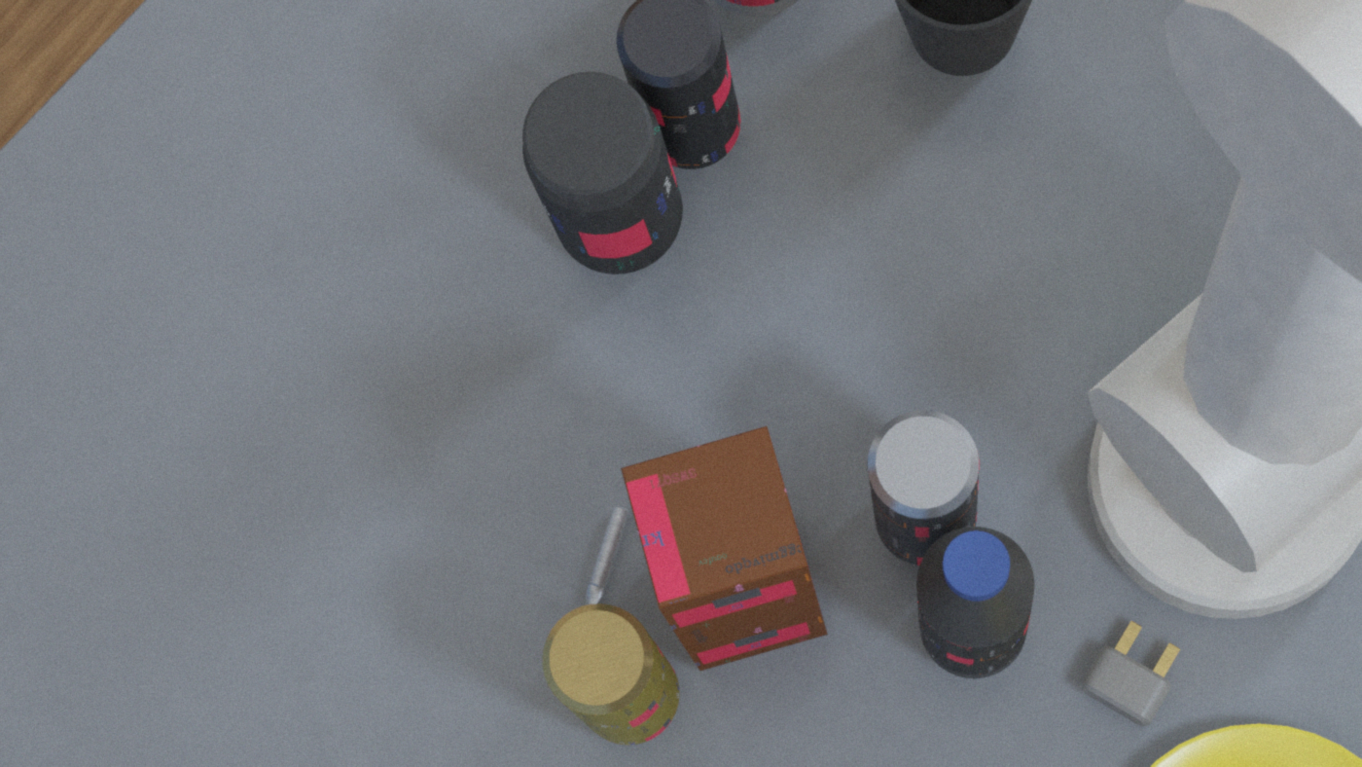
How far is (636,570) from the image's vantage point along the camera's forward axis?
1.385 meters

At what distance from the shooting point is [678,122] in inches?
53.53

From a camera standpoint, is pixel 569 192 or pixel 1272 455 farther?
pixel 569 192

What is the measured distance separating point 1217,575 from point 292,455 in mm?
493

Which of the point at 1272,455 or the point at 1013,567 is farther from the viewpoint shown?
the point at 1013,567

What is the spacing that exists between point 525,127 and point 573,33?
17.0cm

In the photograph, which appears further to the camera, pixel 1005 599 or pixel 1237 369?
pixel 1005 599

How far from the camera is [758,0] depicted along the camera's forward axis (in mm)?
1433

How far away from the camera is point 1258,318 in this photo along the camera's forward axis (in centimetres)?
96.2

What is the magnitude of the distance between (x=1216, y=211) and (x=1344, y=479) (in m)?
0.281

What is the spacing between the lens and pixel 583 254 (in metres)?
1.396

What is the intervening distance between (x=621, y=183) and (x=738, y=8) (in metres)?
0.195

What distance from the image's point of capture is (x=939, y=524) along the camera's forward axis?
4.140ft

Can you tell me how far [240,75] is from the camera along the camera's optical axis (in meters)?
1.477

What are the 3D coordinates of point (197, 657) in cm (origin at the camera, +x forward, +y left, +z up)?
(139.7, 25.8, -14.6)

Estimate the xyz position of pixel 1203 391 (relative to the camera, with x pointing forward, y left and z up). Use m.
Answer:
(1.102, -0.219, -0.003)

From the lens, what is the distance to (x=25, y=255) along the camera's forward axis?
4.802ft

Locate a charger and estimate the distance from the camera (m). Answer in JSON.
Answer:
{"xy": [1129, 679], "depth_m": 1.323}
